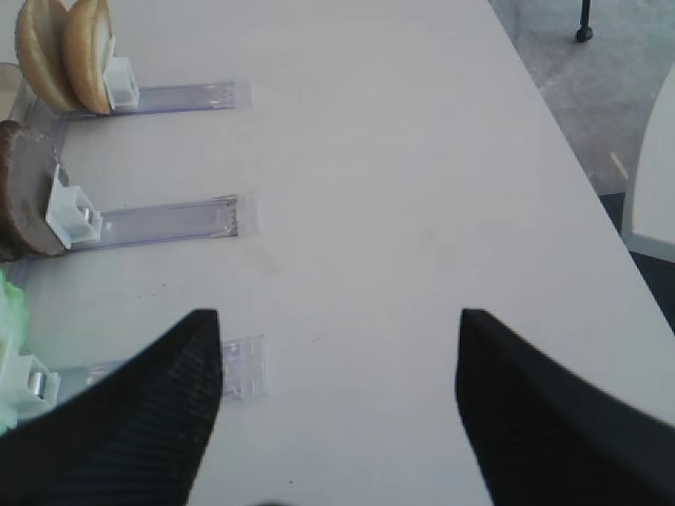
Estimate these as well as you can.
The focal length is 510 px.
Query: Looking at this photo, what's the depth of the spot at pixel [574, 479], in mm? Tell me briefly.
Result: I'd estimate 69 mm.
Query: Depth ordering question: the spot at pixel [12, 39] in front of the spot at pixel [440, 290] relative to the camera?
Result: No.
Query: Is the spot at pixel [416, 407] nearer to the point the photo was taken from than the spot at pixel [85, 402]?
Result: No.
